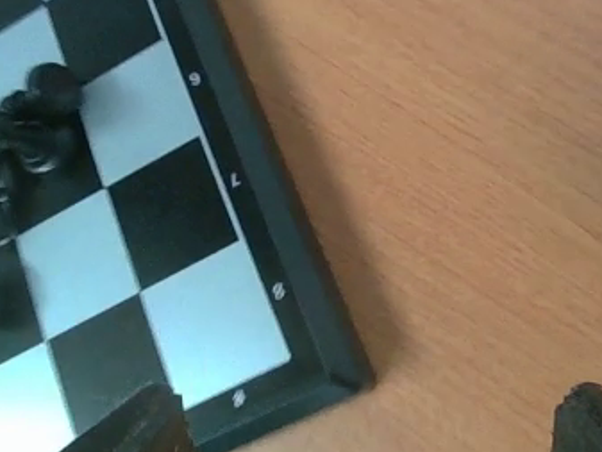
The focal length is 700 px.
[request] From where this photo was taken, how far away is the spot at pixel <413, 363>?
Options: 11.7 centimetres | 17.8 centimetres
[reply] 17.8 centimetres
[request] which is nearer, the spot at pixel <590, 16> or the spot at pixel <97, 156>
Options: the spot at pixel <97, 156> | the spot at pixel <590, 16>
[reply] the spot at pixel <590, 16>
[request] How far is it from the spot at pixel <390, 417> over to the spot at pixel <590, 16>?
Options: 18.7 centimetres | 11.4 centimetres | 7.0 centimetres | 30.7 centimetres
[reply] 11.4 centimetres
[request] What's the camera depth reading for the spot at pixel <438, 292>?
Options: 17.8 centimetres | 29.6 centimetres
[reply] 17.8 centimetres
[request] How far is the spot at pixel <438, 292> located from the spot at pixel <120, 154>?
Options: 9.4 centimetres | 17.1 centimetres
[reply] 9.4 centimetres
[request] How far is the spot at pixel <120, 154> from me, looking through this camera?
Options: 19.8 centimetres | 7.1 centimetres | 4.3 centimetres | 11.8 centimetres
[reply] 19.8 centimetres
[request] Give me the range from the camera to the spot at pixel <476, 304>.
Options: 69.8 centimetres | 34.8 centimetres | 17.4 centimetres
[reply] 17.4 centimetres
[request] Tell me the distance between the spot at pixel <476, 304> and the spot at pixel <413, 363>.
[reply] 2.2 centimetres.
